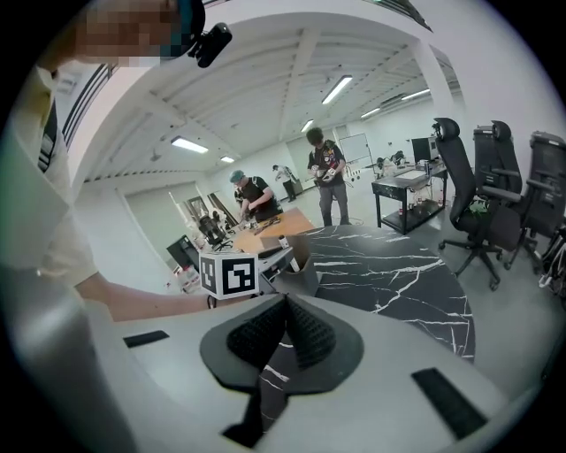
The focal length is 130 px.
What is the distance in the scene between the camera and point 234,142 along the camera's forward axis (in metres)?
3.87

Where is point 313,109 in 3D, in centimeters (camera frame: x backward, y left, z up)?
(-339.9, -88.2, 379.9)

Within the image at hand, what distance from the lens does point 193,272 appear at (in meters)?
2.66

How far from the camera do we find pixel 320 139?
5.298 feet

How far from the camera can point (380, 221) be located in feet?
5.62

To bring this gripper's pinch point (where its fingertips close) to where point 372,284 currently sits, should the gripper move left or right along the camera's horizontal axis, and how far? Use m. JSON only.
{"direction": "right", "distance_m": 0.246}

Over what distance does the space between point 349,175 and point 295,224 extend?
3.18 meters

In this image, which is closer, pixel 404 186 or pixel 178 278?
pixel 404 186

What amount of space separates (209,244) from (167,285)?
1.83 m

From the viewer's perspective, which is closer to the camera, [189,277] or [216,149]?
[189,277]

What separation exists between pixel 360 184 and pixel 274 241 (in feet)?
14.26

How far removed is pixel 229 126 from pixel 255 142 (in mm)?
2006

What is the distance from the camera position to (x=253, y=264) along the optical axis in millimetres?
200

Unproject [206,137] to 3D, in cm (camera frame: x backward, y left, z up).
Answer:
(-266.6, 196.7, 225.3)

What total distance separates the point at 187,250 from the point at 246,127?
365.5cm

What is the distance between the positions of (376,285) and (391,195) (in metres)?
1.47

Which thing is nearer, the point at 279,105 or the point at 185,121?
the point at 185,121

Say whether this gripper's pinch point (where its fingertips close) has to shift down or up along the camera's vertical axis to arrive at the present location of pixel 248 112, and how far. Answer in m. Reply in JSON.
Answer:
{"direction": "up", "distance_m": 2.760}

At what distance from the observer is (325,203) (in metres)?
2.11

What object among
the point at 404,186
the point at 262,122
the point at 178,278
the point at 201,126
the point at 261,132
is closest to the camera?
the point at 404,186

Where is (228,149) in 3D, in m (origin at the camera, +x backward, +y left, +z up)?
(-4.003, 1.961, 2.720)

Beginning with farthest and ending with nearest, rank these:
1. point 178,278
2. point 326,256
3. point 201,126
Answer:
1. point 178,278
2. point 201,126
3. point 326,256

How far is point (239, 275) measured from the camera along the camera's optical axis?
0.18 metres

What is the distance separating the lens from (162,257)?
2.49 m

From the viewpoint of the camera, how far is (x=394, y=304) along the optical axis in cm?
23.8

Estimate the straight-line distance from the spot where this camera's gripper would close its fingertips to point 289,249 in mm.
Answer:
196

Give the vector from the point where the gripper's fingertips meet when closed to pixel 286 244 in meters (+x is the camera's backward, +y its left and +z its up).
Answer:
(-0.210, -0.010, 0.014)
